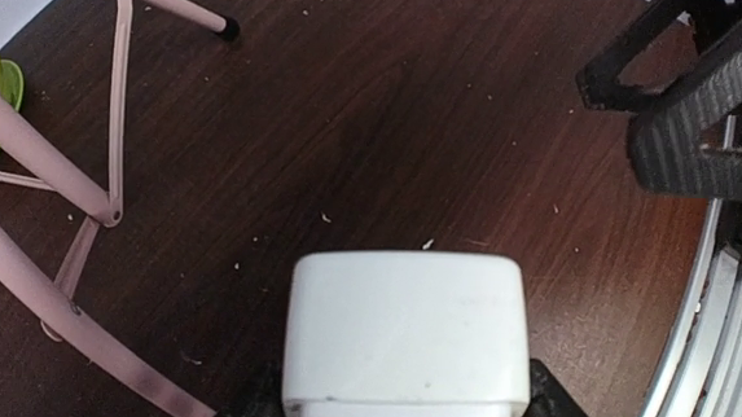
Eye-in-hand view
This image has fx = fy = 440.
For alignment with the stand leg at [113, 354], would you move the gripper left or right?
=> Left
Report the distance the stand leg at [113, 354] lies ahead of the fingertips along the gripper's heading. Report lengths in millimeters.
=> Around 23mm
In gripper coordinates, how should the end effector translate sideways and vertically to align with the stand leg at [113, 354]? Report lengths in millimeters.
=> 106mm left and 32mm down
